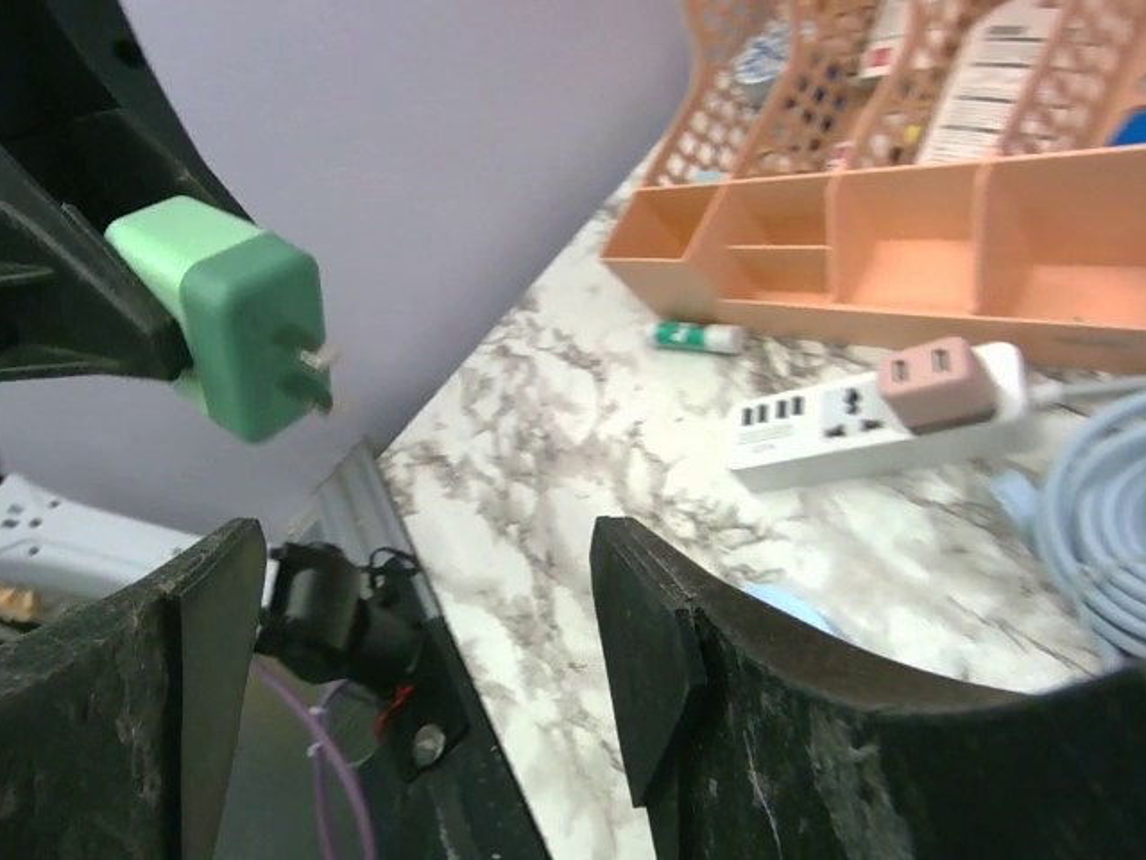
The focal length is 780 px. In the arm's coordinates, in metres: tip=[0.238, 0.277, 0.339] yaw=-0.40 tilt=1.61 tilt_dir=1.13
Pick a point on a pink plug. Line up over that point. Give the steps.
Pink plug: at (939, 380)
Where the gripper would land: (951, 858)
Gap right in the picture ~ 0.090 m
Gap up in the picture ~ 0.170 m
Picture right, in the arm's axes = (cos(yaw), sin(yaw)) = (cos(-0.40), sin(-0.40)) = (0.921, -0.389)
Picture up, in the arm's axes = (-sin(yaw), cos(yaw)) = (0.389, 0.921)
Move = gap right * picture right + gap up * picture up = 0.090 * (0.921, -0.389) + 0.170 * (0.389, 0.921) = (0.149, 0.122) m
New position = tip + move = (0.238, 0.277) + (0.149, 0.122) = (0.387, 0.399) m
Distance to move = sqrt(0.149**2 + 0.122**2) = 0.193 m
Lined up to begin with (within 0.02 m)? 0.193 >= 0.02, so no
